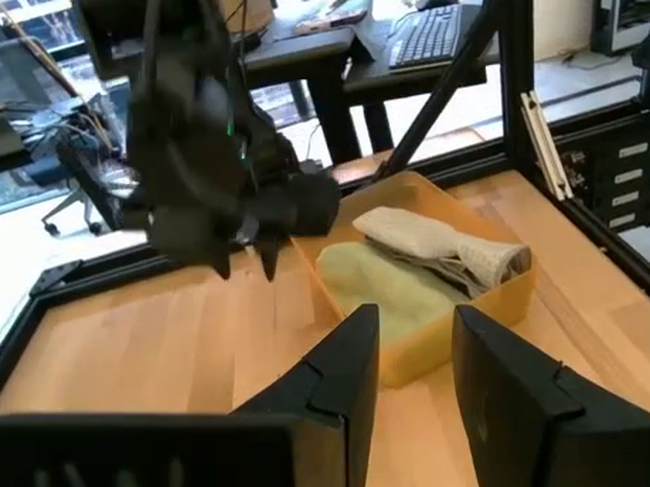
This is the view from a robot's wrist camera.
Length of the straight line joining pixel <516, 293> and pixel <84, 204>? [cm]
approximately 324.6 cm
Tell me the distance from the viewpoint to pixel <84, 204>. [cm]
approximately 313.9 cm
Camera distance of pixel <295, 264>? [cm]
approximately 62.0 cm
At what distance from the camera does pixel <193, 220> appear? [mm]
approximately 320 mm
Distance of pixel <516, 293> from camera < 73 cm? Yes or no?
yes
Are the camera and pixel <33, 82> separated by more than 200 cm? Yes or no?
yes
